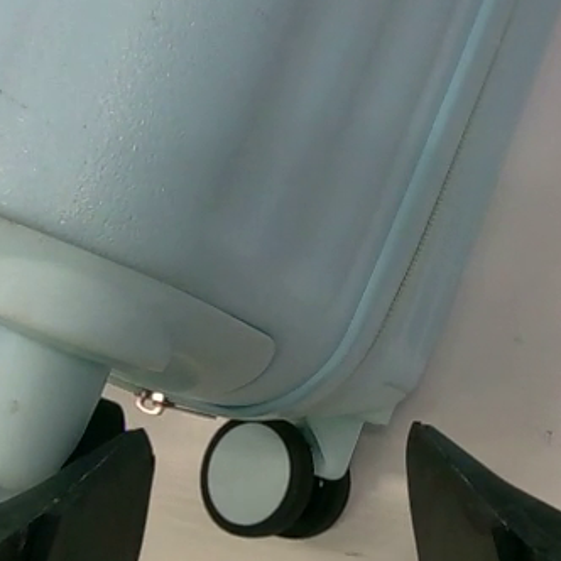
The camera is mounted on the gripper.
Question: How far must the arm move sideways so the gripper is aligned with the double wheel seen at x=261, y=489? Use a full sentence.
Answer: The lateral offset of the double wheel seen at x=261, y=489 from the gripper fingertips is 1.1 cm to the left.

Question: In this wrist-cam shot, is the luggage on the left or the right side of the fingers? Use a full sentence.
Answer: For alignment with the luggage, the direction of travel is left.

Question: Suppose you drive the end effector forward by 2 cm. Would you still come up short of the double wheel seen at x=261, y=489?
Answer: Yep.

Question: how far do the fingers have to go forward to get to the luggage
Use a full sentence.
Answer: The luggage lies ahead of the gripper tips, along the gripper axis, by 1.9 cm.

